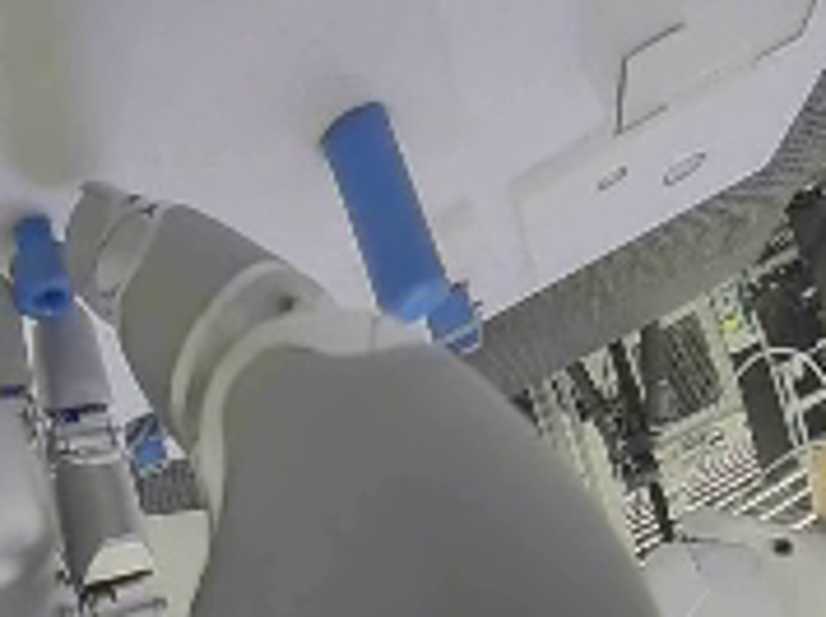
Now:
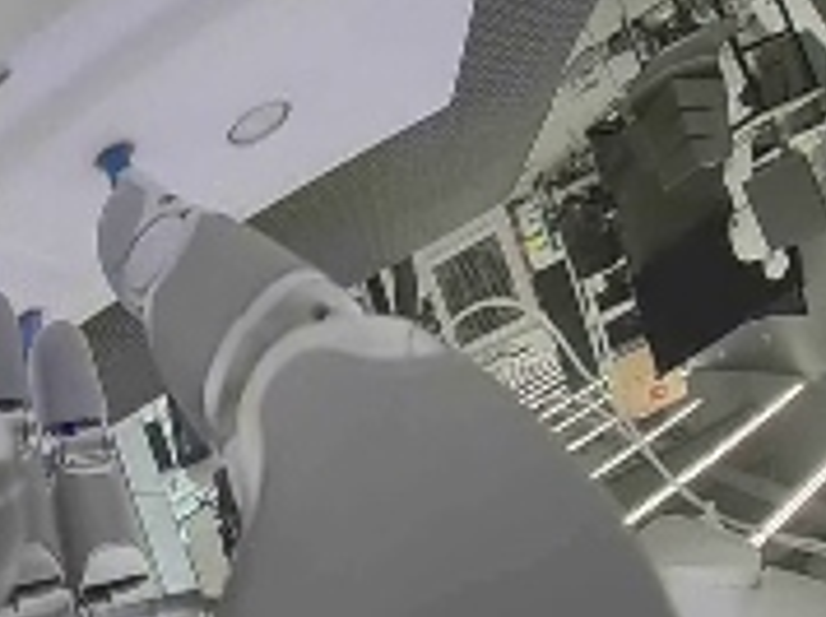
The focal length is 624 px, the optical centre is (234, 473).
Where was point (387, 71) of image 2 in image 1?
[747, 141]
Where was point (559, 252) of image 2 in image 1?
[755, 334]
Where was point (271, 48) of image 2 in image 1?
[711, 117]
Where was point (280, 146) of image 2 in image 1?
[673, 192]
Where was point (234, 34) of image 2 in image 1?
[704, 105]
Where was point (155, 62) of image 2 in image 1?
[665, 116]
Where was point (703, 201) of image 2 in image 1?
out of view
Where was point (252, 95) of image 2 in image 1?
[686, 149]
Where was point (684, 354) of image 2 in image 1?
out of view
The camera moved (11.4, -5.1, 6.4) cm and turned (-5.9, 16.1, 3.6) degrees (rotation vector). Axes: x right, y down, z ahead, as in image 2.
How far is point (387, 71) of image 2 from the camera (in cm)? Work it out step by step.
In image 1: (747, 141)
Lens distortion: too large to triangulate
Estimated depth: about 20.5 cm
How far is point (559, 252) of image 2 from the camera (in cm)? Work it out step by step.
In image 1: (755, 334)
Lens distortion: too large to triangulate
Estimated depth: about 247.7 cm
